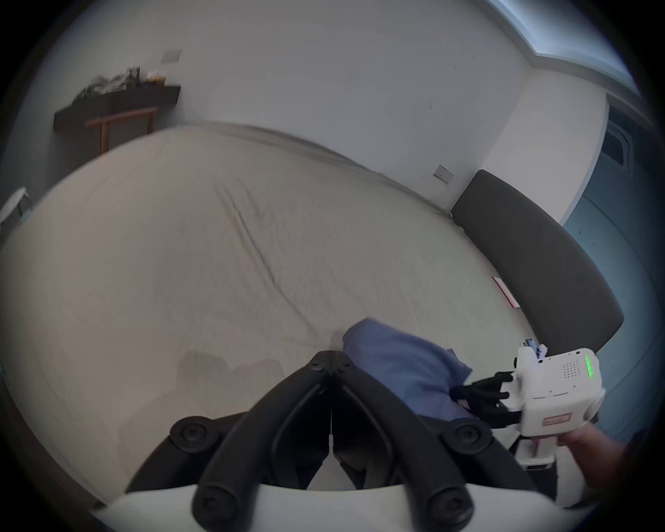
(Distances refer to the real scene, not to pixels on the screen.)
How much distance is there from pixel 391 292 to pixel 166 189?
1.683 feet

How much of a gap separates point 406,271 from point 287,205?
12.41 inches

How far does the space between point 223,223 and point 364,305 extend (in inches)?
10.79

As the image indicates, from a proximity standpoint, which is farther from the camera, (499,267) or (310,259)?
(499,267)

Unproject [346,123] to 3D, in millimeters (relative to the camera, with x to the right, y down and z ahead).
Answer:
(83, -898, 1017)

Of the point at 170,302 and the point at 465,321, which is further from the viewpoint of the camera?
the point at 465,321

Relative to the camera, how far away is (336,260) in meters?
0.357

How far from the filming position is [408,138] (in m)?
1.087

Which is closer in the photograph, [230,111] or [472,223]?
[230,111]

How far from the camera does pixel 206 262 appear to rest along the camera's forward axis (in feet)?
0.773

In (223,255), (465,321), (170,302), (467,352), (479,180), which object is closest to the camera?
(170,302)

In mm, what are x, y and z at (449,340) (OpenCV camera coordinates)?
(233, 147, 332)

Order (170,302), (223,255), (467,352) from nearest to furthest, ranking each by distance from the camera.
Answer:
(170,302) < (223,255) < (467,352)

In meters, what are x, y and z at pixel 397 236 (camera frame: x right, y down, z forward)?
(0.193, -0.091, 0.564)

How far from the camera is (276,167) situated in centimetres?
58.7

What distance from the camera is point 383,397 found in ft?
0.214

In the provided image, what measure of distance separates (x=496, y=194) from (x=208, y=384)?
1672 mm

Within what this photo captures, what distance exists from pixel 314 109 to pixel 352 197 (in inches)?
31.38

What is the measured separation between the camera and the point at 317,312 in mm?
260

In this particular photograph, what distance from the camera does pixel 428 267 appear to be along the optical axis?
51.4 cm

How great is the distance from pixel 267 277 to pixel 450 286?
1.605 feet

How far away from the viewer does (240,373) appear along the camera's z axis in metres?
0.164

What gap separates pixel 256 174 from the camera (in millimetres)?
493
